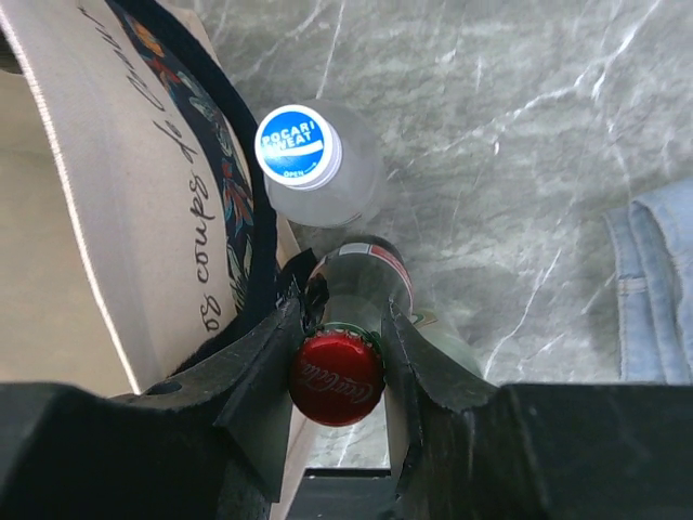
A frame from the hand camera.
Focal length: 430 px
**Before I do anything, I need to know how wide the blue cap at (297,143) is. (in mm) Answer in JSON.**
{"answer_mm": 33}

